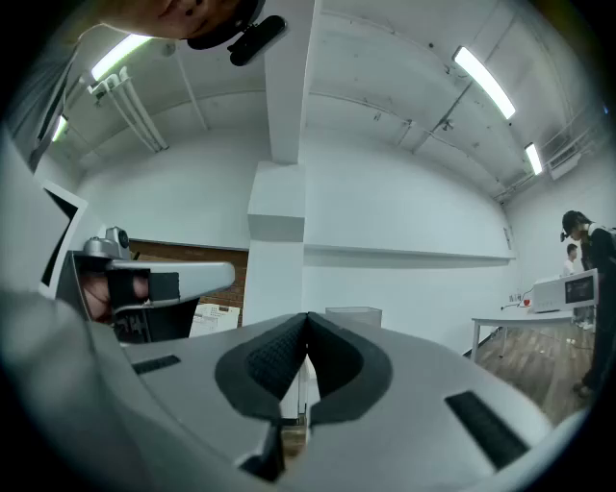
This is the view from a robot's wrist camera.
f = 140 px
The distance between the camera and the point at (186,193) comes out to 114.1 centimeters.
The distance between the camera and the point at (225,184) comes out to 120.9 centimeters.
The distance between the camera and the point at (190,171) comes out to 122.2 centimeters.
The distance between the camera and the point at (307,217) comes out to 116.1 centimeters.
